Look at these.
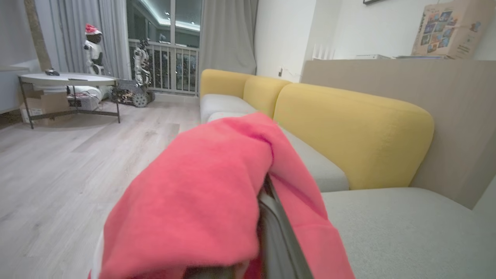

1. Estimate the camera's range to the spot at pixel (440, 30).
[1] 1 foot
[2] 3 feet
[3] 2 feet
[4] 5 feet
[2] 3 feet
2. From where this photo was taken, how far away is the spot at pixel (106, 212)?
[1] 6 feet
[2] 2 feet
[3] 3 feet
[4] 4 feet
[3] 3 feet
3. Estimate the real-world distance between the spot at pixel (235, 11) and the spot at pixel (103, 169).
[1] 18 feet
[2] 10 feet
[2] 10 feet
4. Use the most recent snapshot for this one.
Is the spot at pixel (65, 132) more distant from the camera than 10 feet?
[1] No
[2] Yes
[1] No
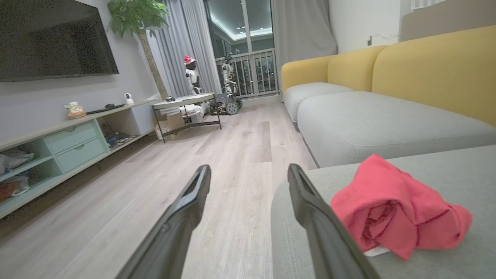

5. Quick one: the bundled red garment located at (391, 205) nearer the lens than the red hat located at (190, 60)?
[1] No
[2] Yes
[2] Yes
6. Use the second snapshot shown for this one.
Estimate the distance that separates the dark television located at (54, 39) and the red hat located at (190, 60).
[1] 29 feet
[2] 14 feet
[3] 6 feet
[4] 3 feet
[3] 6 feet
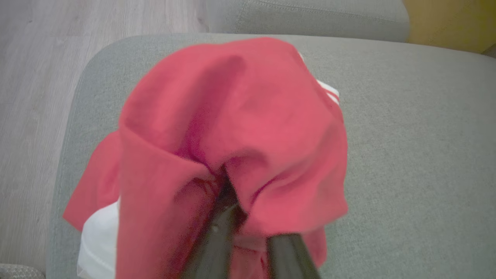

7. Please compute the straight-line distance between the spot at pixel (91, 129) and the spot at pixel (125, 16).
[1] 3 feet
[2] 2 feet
[1] 3 feet
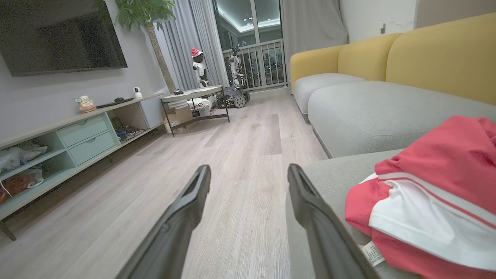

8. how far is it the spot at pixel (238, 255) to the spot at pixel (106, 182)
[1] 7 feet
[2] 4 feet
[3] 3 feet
[2] 4 feet
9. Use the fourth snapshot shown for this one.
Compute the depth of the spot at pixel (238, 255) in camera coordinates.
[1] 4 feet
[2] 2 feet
[2] 2 feet
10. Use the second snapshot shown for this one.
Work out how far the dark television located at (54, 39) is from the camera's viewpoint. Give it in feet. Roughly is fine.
5 feet.
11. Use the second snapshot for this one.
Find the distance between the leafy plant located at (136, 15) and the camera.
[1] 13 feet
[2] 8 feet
[2] 8 feet
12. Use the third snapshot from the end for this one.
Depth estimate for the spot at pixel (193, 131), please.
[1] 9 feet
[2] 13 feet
[1] 9 feet
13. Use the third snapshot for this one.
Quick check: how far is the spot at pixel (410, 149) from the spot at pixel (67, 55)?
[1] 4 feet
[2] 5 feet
[1] 4 feet
